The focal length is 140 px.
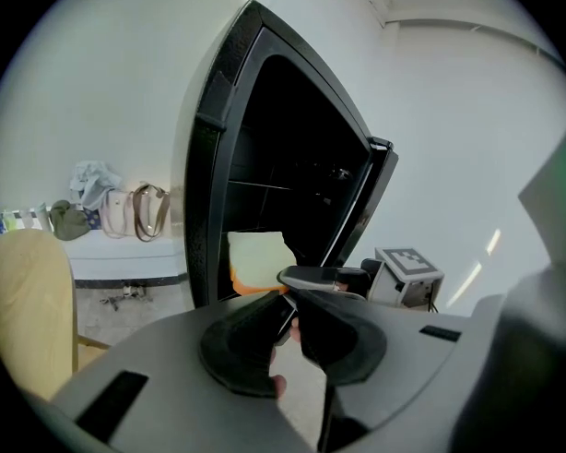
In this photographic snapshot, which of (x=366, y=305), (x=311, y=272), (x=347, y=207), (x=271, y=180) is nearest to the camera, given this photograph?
(x=366, y=305)

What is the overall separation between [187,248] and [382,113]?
1207 millimetres

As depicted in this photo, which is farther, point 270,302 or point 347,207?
point 347,207

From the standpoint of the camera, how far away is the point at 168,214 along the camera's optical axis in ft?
1.996

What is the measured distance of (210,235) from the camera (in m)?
0.122

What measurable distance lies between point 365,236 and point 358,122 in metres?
0.897

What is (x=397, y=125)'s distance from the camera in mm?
603

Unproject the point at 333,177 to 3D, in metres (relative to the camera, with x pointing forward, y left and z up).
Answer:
(0.330, -0.128, 0.124)

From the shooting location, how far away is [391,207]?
0.760 m

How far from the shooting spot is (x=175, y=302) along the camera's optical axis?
68.7 cm

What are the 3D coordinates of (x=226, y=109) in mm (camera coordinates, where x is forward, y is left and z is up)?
(75, 40, 81)

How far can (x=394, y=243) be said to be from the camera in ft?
2.518

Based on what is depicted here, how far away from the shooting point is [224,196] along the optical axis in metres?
0.112

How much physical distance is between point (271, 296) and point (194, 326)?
0.185ft

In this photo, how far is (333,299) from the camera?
84mm

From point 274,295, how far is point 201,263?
0.276 feet

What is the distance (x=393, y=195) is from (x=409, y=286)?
914mm

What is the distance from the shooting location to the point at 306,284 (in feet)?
0.497

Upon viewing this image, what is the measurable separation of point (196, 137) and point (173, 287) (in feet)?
3.472

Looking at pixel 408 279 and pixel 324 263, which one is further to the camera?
pixel 324 263

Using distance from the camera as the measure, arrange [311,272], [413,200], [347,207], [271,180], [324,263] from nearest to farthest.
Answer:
[311,272] < [347,207] < [324,263] < [271,180] < [413,200]

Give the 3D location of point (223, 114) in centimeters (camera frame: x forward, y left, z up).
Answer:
(7.6, 4.2, 7.7)
